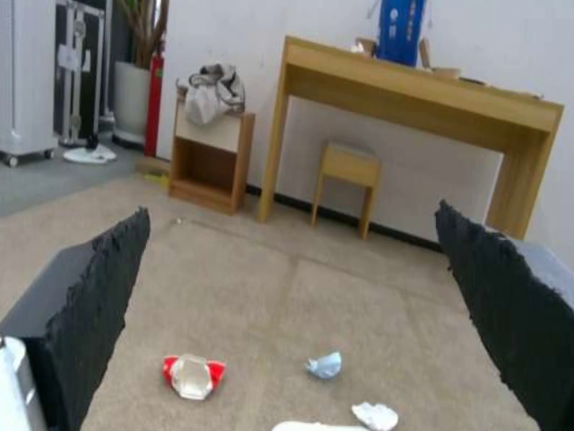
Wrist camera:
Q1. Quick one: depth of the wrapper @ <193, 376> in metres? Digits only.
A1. 0.87

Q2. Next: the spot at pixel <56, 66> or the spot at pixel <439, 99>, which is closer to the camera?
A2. spot at pixel <439, 99>

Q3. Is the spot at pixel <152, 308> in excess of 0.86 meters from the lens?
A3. yes

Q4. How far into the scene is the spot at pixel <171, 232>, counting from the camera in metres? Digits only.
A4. 1.67

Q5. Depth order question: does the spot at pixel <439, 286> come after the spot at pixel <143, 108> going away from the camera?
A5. no

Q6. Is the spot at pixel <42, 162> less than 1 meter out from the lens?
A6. no

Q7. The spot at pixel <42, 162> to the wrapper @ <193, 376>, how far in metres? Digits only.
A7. 1.83

